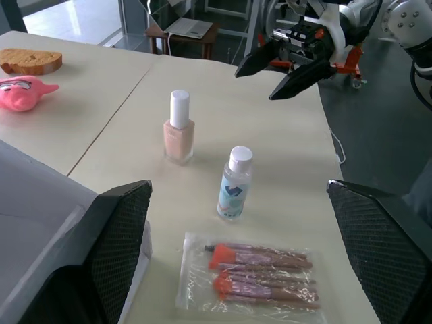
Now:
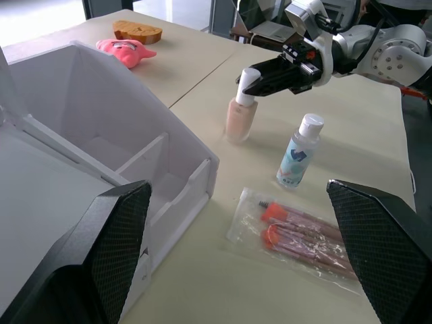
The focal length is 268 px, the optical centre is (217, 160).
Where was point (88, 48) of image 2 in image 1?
out of view
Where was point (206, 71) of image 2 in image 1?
[122, 97]
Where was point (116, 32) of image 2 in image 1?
[3, 66]
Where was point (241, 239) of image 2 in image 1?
[192, 299]
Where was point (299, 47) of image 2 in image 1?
moved
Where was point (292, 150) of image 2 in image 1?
[227, 187]
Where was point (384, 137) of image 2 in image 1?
[312, 136]
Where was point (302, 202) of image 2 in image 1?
[248, 234]
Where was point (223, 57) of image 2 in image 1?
[138, 75]
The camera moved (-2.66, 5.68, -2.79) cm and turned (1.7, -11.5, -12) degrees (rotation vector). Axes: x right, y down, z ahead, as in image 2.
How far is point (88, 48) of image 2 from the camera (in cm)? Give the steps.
Same point in image 1: out of view, so can't triangulate
Depth ≈ 26.8 cm
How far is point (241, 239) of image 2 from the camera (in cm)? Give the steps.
Same point in image 1: (192, 299)
Lens distortion: small
Corrected for the turn = (192, 299) rotated by (-1.7, 11.5, 12) degrees = (216, 305)
Shift in y = 305 − 239 = 66 px
Pixels from centre = 305 − 160 = 145 px
Depth = (focal length × move down − pixels from centre × move ahead) ÷ shift = (268 × 5.68 − 145 × (-2.79)) ÷ 66 = (1522.24 − (-404.55)) ÷ 66 = 1926.79 ÷ 66 = 29.2 cm
